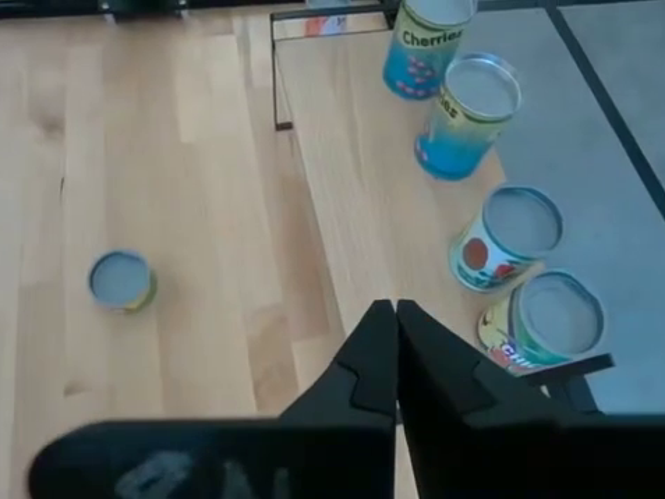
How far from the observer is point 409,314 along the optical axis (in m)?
0.096

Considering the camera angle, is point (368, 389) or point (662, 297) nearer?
point (368, 389)

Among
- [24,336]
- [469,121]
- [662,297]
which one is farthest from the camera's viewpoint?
[662,297]

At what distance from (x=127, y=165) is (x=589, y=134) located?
5.896ft

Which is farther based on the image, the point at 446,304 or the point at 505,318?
the point at 446,304

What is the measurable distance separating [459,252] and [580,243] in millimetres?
1416

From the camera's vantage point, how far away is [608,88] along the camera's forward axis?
1885 mm

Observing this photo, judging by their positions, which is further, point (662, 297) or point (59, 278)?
point (662, 297)

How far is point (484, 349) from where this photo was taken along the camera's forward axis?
37.0 cm

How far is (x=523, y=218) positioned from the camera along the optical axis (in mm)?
339

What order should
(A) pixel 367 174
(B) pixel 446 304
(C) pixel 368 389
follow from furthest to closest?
(A) pixel 367 174 > (B) pixel 446 304 > (C) pixel 368 389

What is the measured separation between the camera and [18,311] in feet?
1.632

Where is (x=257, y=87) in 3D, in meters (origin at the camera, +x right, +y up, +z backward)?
(-0.108, 0.234, -0.650)

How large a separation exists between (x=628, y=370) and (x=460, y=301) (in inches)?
53.42

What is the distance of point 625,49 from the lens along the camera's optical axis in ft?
6.557

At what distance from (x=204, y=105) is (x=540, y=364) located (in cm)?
53.2

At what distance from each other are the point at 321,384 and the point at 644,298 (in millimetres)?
1807

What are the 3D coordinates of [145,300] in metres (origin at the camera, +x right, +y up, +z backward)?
(-0.206, -0.056, -0.505)

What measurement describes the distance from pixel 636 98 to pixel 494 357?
2.062 metres

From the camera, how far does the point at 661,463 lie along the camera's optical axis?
0.109 feet

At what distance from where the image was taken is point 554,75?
1881mm

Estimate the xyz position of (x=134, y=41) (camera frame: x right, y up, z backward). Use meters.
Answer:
(-0.289, 0.306, -0.663)

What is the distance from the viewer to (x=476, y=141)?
0.384 m
